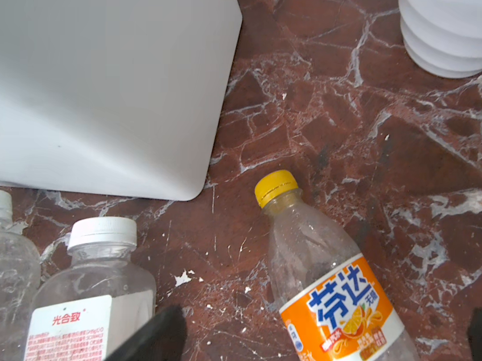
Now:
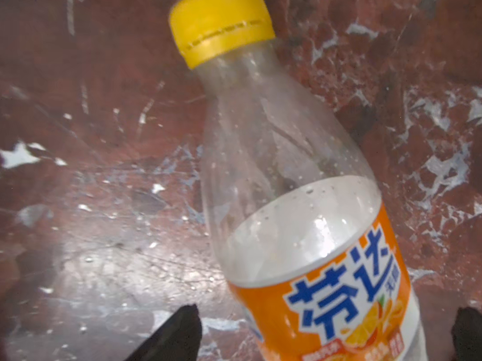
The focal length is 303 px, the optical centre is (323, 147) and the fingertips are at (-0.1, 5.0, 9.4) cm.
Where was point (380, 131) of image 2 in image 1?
[374, 234]
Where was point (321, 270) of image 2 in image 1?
[323, 284]
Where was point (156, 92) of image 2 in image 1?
[248, 233]
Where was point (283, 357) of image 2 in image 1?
[313, 352]
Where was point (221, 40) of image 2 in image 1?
[273, 192]
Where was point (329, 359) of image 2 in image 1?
[336, 343]
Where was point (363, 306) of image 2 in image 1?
[351, 307]
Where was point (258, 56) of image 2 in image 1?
[291, 196]
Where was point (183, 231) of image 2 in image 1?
[261, 318]
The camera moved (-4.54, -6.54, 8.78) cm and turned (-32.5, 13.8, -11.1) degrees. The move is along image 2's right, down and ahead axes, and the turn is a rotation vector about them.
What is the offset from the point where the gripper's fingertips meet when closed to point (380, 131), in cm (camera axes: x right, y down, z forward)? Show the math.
Match in image 1: (374, 234)
Lens distortion: small
Corrected for the turn = (374, 234) rotated by (32.5, -13.8, 11.1) degrees = (298, 59)
Parallax in x = 298 − 380 = -82 px
Pixels from centre = 298 − 323 = -25 px
Depth = (focal length × move right − pixels from centre × move ahead) / parallax = (303 × (-4.54) − (-25) × 8.78) / (-82) = (-1375.62 − (-219.5)) / (-82) = -1156.12 / (-82) = 14.1 cm
Right of the camera = (x − centre x) × depth / focal length = (380 − 323) × 14.1 / 303 = 2.7 cm
Down from the camera = (y − centre y) × depth / focal length = (131 − 147) × 14.1 / 303 = -0.7 cm
Offset = (right, down, depth) − fingertips = (2.7, -0.7, 14.1) − (-0.1, 5.0, 9.4) = (2.8, -5.7, 4.7) cm
Between the fingers? no
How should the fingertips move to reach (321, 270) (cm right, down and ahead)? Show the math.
Match in image 1: (323, 284)
Lens distortion: small
Corrected for the turn = (323, 284) rotated by (32.5, -13.8, 11.1) degrees = (241, 96)
Parallax in y = 96 − 270 = -174 px
Pixels from centre = 96 − 147 = -51 px
Depth = (focal length × move down − pixels from centre × move ahead) / parallax = (303 × (-6.54) − (-51) × 8.78) / (-174) = (-1981.62 − (-447.78)) / (-174) = -1533.84 / (-174) = 8.8 cm
Right of the camera ≈ -0.1 cm
Down from the camera ≈ 3.3 cm
Offset = (right, down, depth) − fingertips = (-0.1, 3.3, 8.8) − (-0.1, 5.0, 9.4) = (0.0, -1.7, -0.6) cm
Between the fingers? no
